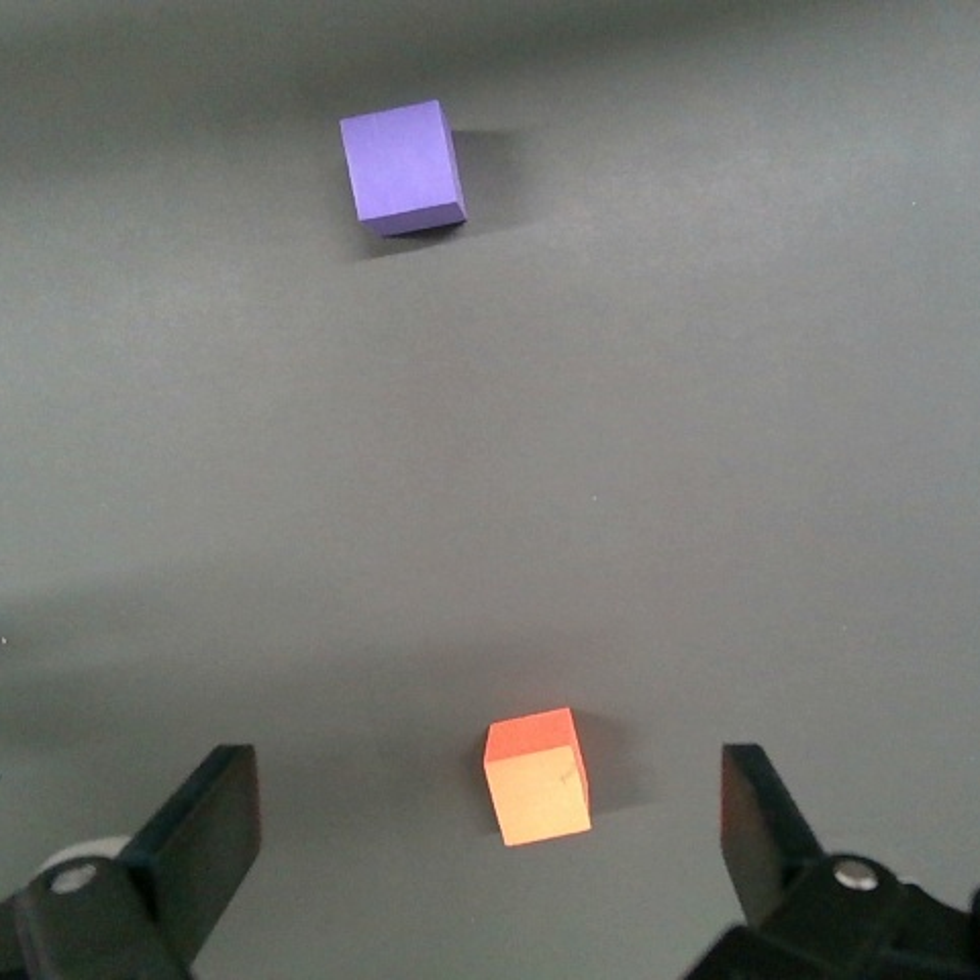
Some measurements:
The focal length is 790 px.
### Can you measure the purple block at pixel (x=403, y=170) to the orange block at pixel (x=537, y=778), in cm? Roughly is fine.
About 40 centimeters apart.

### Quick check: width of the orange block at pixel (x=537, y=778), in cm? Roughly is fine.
Maybe 7 centimeters.

